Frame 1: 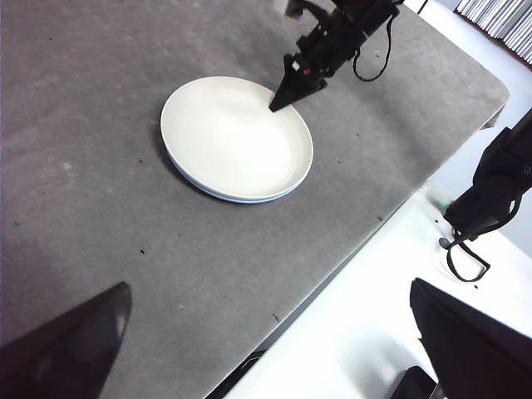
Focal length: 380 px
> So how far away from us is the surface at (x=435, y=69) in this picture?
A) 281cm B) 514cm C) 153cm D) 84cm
D)
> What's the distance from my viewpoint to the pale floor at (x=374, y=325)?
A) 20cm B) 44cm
B)
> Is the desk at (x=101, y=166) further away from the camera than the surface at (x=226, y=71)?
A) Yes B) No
B)
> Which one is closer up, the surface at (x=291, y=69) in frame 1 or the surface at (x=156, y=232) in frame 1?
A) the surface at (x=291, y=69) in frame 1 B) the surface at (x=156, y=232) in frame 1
B)
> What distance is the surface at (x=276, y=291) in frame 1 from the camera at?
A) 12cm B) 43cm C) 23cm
B)
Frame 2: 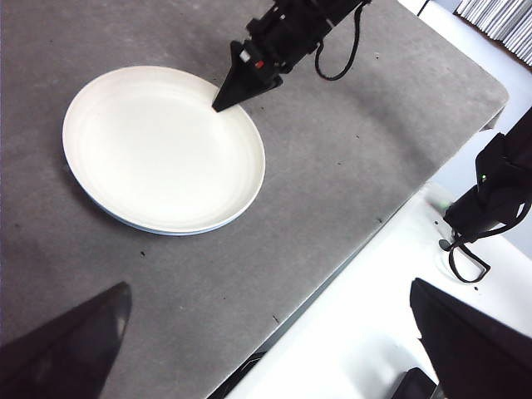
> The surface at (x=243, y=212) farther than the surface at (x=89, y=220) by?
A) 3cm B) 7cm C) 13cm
B)
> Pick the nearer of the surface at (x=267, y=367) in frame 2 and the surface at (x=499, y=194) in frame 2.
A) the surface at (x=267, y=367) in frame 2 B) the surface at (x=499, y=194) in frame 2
A)
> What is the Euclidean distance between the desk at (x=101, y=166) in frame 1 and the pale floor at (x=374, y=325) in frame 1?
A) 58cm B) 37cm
B)
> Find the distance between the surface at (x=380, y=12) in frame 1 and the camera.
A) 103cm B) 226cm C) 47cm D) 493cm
C)
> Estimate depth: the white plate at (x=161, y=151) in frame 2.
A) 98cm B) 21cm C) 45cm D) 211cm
C)
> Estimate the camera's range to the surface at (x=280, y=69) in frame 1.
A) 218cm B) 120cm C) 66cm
C)
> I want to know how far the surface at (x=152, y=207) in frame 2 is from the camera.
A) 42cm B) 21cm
A)
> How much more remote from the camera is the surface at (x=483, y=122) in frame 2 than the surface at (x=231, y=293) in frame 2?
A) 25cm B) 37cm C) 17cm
B)
